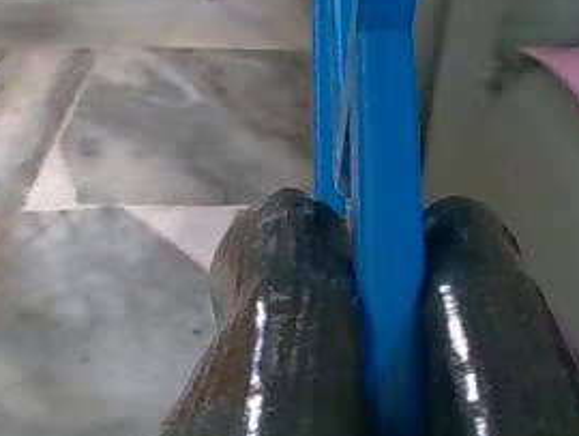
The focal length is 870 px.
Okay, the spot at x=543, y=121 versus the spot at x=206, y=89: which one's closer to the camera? the spot at x=543, y=121
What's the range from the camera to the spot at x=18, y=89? 1169 millimetres
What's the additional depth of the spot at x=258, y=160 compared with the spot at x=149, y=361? 192 millimetres
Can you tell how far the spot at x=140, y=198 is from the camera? 1052 millimetres
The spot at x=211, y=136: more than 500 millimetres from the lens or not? yes
